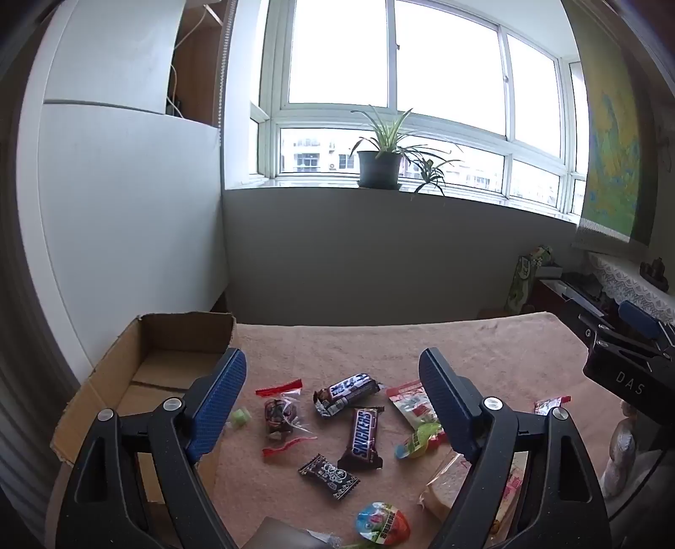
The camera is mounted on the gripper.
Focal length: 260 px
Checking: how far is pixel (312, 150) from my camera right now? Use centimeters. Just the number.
139
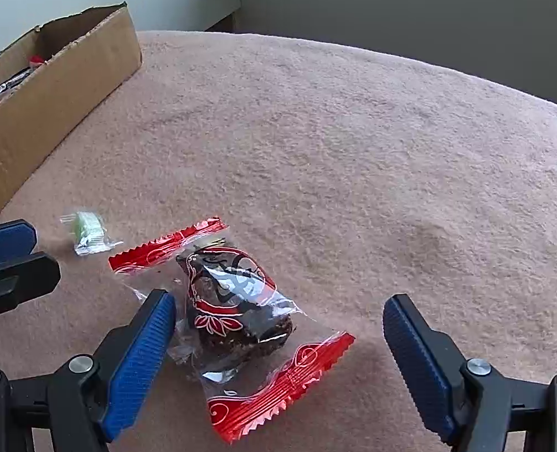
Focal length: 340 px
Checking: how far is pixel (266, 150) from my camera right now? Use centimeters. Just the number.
19
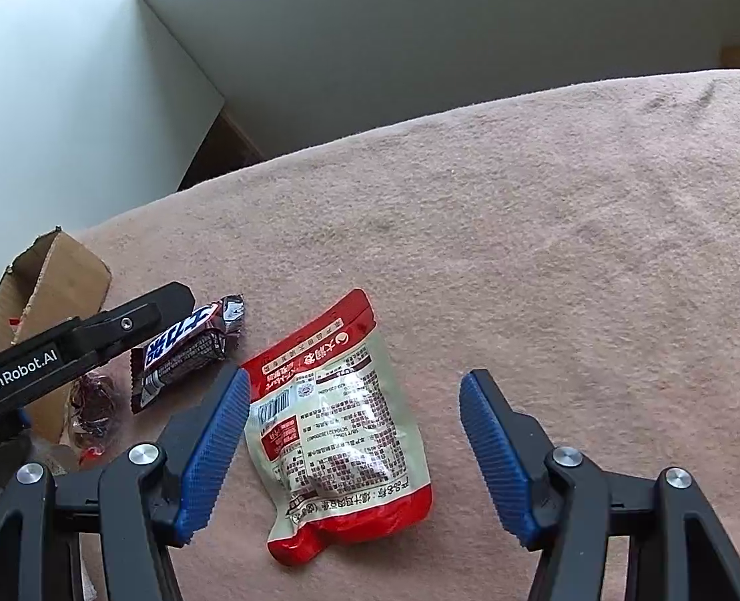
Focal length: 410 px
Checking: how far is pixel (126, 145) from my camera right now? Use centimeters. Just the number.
51
